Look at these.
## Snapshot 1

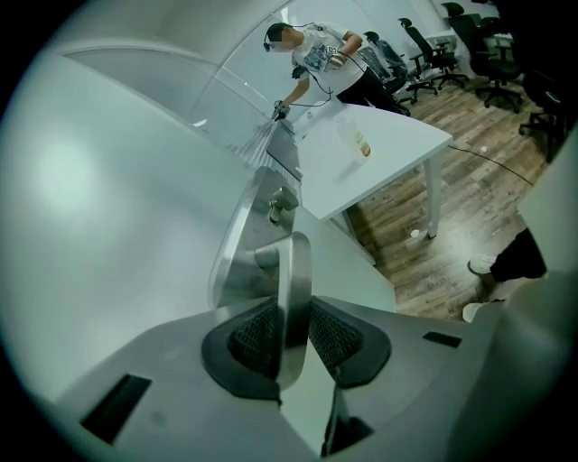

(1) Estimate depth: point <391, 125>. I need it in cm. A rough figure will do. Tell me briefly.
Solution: The distance from the camera to point <391, 125> is 43 cm.
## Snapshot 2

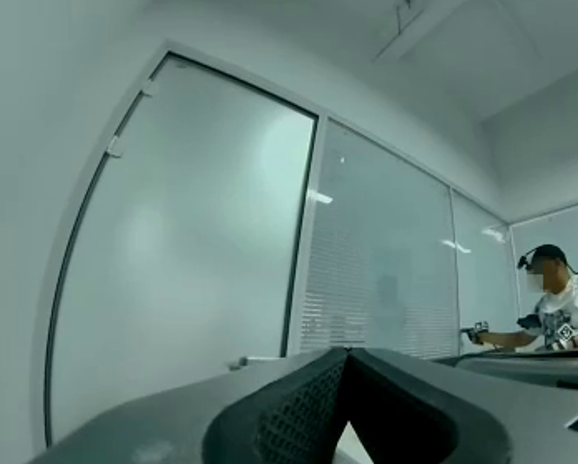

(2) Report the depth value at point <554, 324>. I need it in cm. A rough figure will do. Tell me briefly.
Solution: In camera coordinates, point <554, 324> has a depth of 83 cm.
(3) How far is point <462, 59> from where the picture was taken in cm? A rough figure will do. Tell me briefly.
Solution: The photo places point <462, 59> at a depth of 186 cm.
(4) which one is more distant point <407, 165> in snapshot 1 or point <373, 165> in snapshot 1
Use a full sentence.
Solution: Of point <407, 165> in snapshot 1 and point <373, 165> in snapshot 1, the more distant from the viewpoint is point <373, 165> in snapshot 1.
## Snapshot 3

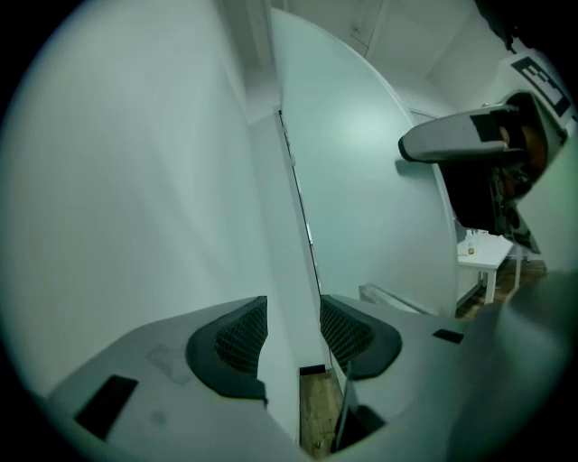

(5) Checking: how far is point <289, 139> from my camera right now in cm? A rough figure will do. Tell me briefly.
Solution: The camera sees point <289, 139> at a depth of 102 cm.
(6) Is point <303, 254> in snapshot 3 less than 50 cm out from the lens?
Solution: Nope
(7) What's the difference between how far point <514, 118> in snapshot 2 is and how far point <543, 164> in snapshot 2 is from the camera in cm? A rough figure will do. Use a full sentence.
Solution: Relative to the camera, point <514, 118> in snapshot 2 is deeper than point <543, 164> in snapshot 2 by 35 cm.
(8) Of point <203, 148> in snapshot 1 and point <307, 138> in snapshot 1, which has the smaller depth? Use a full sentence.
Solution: Between point <203, 148> in snapshot 1 and point <307, 138> in snapshot 1, the lens is nearest to point <203, 148> in snapshot 1.
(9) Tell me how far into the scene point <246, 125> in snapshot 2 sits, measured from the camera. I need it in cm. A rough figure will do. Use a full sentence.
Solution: The camera sees point <246, 125> in snapshot 2 at a depth of 123 cm.
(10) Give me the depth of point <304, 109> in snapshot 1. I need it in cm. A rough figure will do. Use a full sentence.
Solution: From where the picture was taken, point <304, 109> in snapshot 1 is about 162 cm away.
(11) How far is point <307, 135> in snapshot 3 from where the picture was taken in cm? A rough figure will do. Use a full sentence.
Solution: The distance from the camera to point <307, 135> in snapshot 3 is 101 cm.
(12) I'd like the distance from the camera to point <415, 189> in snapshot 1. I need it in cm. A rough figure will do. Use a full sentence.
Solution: The range from the camera to point <415, 189> in snapshot 1 is 93 cm.
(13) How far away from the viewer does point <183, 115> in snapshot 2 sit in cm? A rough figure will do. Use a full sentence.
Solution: The camera sees point <183, 115> in snapshot 2 at a depth of 112 cm.
